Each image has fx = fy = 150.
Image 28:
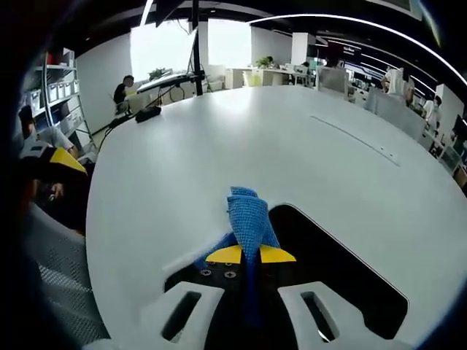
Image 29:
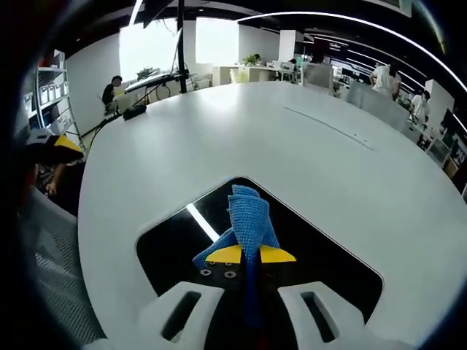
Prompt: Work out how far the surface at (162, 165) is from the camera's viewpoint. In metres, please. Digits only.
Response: 0.217

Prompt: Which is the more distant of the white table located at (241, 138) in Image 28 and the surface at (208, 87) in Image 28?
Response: surface at (208, 87) in Image 28

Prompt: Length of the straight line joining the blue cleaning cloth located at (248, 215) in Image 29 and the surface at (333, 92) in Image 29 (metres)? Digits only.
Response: 2.084

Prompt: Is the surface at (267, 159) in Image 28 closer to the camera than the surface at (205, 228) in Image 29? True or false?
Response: false

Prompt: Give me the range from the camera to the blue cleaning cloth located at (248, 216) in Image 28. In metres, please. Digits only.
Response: 0.107

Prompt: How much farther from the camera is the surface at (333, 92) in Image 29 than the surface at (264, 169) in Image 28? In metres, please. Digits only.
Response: 1.246

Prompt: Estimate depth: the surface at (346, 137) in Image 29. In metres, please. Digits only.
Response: 0.316

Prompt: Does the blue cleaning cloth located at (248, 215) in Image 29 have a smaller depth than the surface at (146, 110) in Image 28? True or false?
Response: true

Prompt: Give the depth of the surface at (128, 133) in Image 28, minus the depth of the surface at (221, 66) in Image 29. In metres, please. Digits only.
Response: -3.223

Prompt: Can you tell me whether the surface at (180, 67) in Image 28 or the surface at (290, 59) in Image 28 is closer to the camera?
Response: surface at (180, 67) in Image 28

